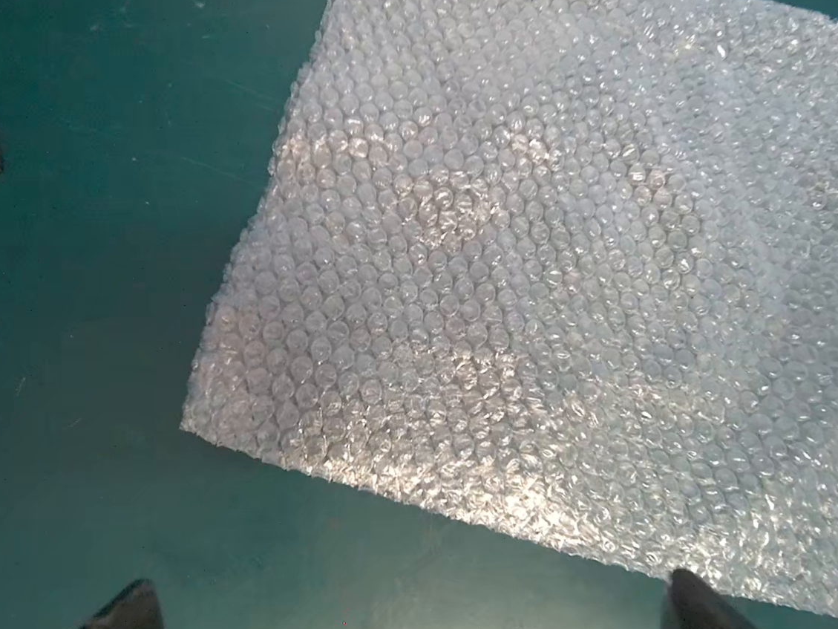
- How much lateral travel brings the tool tip in line with the bubble wrap seen at (623, 295)?
- Right: 9.8 centimeters
- How far in front of the tool tip does the bubble wrap seen at (623, 295) sit along the tool axis, ignoring sideways offset?
- 14.1 centimeters
